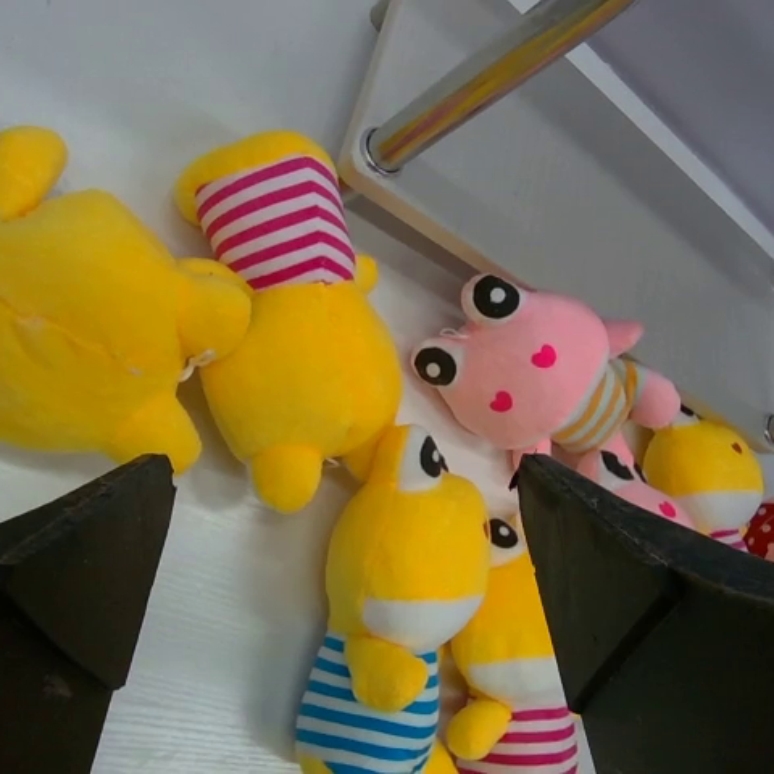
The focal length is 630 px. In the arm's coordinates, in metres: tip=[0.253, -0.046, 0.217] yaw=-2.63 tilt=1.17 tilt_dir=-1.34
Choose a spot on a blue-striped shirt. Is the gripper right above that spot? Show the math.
Blue-striped shirt: at (358, 740)
Spot straight below the gripper: (131, 495)
Gap right in the image ≈ 0.101 m
Gap up in the image ≈ -0.119 m
Image right, in the arm's axes = (cos(yaw), sin(yaw)) = (cos(-2.63), sin(-2.63)) = (-0.872, -0.490)
Image up, in the arm's axes = (-sin(yaw), cos(yaw)) = (0.490, -0.872)
Move = gap right × image right + gap up × image up = 0.101 × (-0.872, -0.490) + (-0.119) × (0.490, -0.872) = (-0.146, 0.054) m
Target = tip + move = (0.253, -0.046) + (-0.146, 0.054) = (0.107, 0.008) m
Length of the move = √((-0.146)² + 0.054²) = 0.156 m
Lined up (within 0.02 m)? 0.156 ≥ 0.02, so no
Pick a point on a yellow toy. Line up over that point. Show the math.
Yellow toy: at (305, 395)
Spot straight below the gripper: (131, 495)
Gap right in the image ≈ 0.059 m
Gap up in the image ≈ 0.046 m
Image right, in the arm's axes = (cos(yaw), sin(yaw)) = (cos(-2.63), sin(-2.63)) = (-0.872, -0.490)
Image up, in the arm's axes = (-sin(yaw), cos(yaw)) = (0.490, -0.872)
Move = gap right × image right + gap up × image up = 0.059 × (-0.872, -0.490) + 0.046 × (0.490, -0.872) = (-0.029, -0.069) m
Target = tip + move = (0.253, -0.046) + (-0.029, -0.069) = (0.224, -0.115) m
Length of the move = √((-0.029)² + (-0.069)²) = 0.075 m
Lined up before the move (within 0.02 m)? 0.075 ≥ 0.02, so no
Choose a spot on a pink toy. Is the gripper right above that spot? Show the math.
Pink toy: at (531, 374)
Spot straight below the gripper: (131, 495)
Gap right in the image ≈ 0.213 m
Gap up in the image ≈ 0.074 m
Image right, in the arm's axes = (cos(yaw), sin(yaw)) = (cos(-2.63), sin(-2.63)) = (-0.872, -0.490)
Image up, in the arm's axes = (-sin(yaw), cos(yaw)) = (0.490, -0.872)
Move = gap right × image right + gap up × image up = 0.213 × (-0.872, -0.490) + 0.074 × (0.490, -0.872) = (-0.149, -0.169) m
Target = tip + move = (0.253, -0.046) + (-0.149, -0.169) = (0.104, -0.215) m
Length of the move = √((-0.149)² + (-0.169)²) = 0.225 m
Lined up (within 0.02 m)? 0.225 ≥ 0.02, so no
